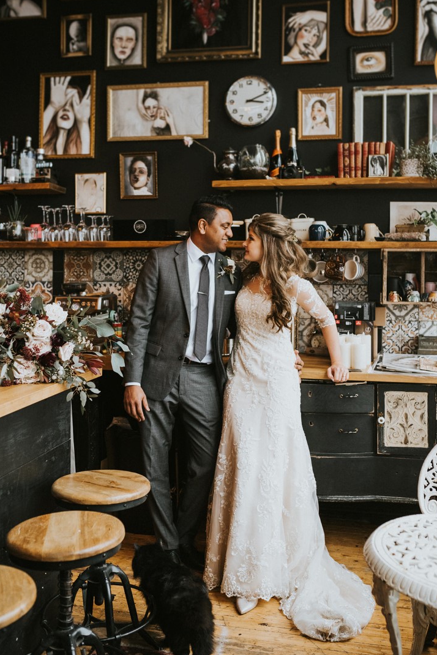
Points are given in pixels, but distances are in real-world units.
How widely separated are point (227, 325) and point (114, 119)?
207 centimetres

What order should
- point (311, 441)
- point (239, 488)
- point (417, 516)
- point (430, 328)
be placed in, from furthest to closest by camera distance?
point (430, 328), point (311, 441), point (239, 488), point (417, 516)

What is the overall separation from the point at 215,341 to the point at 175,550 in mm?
1082

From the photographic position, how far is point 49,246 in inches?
169

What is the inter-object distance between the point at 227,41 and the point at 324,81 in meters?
0.74

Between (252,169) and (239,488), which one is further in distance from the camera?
(252,169)

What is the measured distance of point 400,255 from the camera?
4123mm

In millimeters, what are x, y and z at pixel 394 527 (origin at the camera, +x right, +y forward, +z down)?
(597, 2042, 678)

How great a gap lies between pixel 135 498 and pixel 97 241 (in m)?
2.48

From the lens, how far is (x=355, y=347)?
3.48 meters

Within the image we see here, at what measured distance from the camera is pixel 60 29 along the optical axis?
4512mm

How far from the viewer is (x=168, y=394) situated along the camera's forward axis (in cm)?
303

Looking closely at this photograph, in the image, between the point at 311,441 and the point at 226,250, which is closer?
the point at 311,441

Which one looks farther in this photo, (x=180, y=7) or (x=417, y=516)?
(x=180, y=7)

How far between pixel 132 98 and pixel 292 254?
216 centimetres

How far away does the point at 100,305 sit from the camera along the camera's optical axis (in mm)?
4022

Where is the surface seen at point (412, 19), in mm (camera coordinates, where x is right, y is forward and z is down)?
(1317, 4059, -2089)

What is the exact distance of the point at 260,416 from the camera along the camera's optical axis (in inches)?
114

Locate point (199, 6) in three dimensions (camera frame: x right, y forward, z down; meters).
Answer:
(-0.13, 4.27, -2.29)

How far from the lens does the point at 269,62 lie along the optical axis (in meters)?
4.24

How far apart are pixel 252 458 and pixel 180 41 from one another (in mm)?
3075

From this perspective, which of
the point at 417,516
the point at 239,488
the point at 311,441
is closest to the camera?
the point at 417,516

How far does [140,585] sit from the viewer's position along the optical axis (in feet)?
8.24
